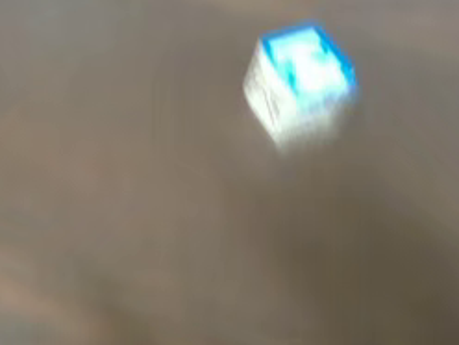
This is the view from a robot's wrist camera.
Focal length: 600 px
A grasp on the block at (302, 82) requires a jaw opening of about 1.8 inches.
From the lens, the block at (302, 82) is about 9.2 inches away.
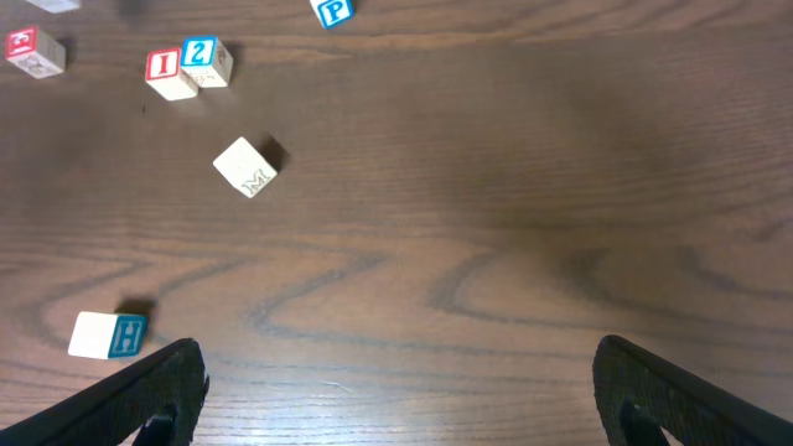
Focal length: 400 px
From the lens, the block at (108, 333) is about 11.1 inches away.
